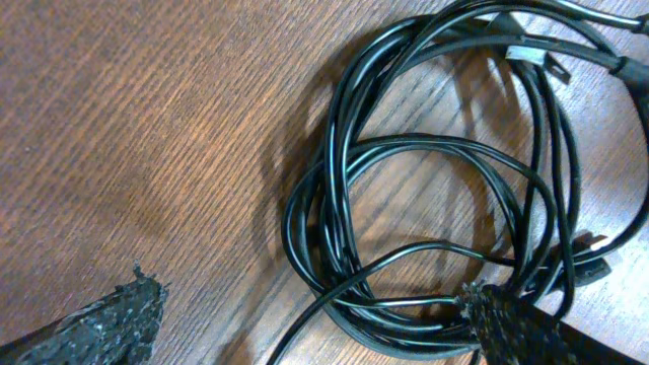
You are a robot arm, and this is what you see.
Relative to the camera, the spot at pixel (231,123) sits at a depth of 0.112m.
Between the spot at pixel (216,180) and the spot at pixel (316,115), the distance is 0.042m.
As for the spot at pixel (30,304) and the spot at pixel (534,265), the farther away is the spot at pixel (534,265).
